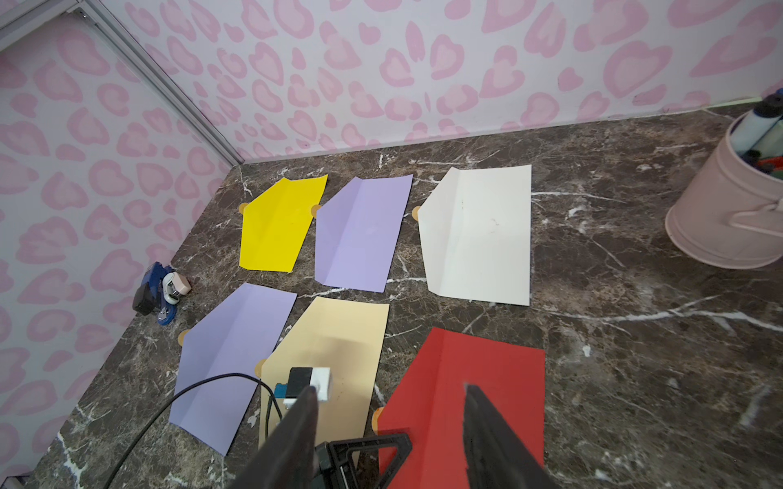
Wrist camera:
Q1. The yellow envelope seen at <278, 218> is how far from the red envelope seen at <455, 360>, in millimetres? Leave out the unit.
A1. 442

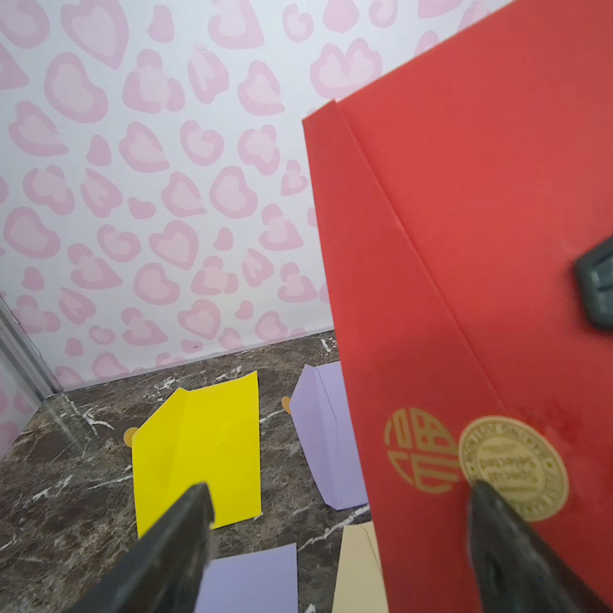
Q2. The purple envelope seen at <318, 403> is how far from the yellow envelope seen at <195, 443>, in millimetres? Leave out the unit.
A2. 166

